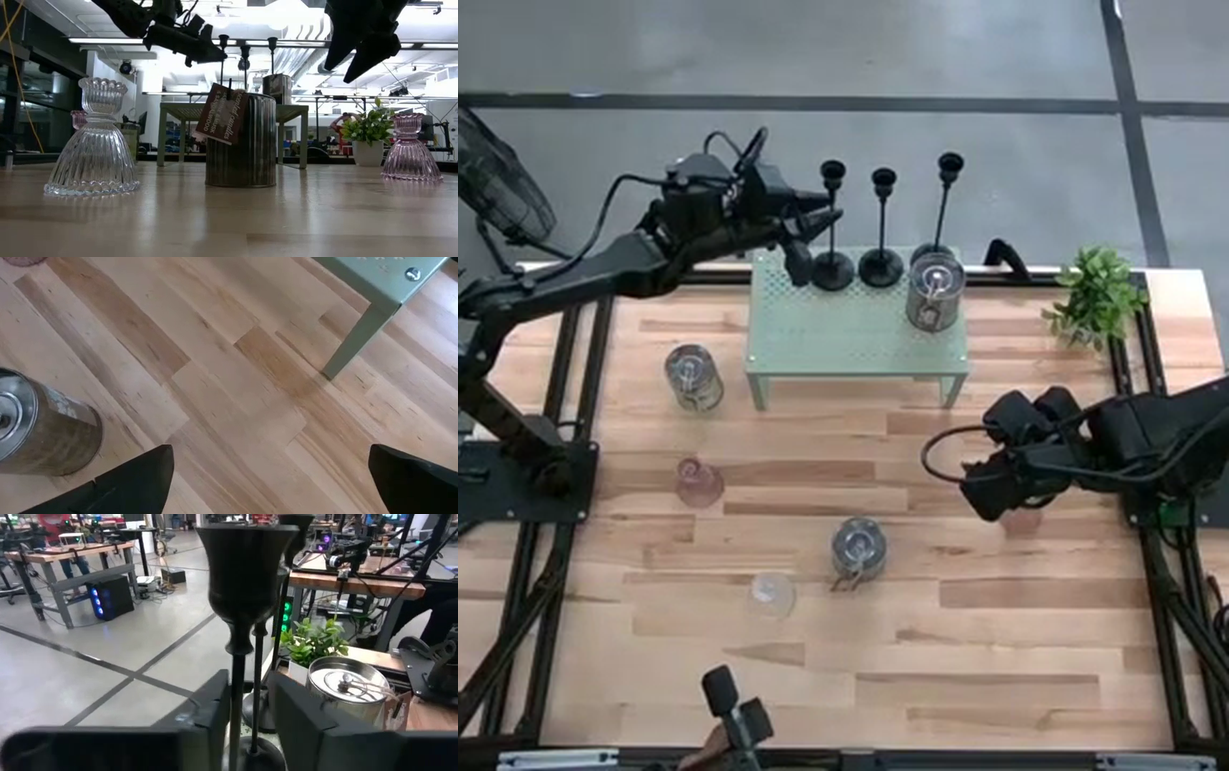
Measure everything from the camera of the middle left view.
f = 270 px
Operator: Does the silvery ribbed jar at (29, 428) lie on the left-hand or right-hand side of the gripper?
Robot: left
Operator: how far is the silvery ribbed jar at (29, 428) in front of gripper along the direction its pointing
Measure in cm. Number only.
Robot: 7.5
